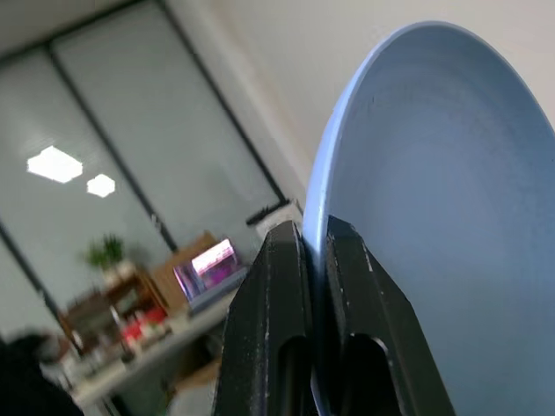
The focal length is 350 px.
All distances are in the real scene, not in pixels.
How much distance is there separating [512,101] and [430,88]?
5.6 cm

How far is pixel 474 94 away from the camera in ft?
0.539

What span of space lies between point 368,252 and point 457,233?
100mm

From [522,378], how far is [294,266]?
0.143 metres

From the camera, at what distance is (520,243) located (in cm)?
17.5

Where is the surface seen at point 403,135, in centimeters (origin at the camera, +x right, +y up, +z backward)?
(5.1, 3.0, -14.2)

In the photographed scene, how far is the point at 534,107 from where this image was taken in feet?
0.574

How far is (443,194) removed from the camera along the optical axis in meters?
0.151

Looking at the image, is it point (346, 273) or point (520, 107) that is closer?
point (346, 273)

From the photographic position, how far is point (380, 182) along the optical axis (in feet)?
0.427

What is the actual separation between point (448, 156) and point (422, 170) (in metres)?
0.021

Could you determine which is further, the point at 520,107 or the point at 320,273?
the point at 520,107

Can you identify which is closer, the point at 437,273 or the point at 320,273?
the point at 320,273

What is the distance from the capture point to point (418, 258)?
0.136 m

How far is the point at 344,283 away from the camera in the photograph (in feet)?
0.222

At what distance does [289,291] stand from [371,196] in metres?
0.070

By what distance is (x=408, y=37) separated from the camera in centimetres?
12.8

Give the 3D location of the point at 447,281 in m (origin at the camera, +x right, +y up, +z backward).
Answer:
(0.071, -0.031, -0.145)

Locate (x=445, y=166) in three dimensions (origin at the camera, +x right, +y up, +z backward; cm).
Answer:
(7.5, 1.8, -15.5)

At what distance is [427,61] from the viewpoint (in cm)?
14.4

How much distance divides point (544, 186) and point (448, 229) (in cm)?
7.6
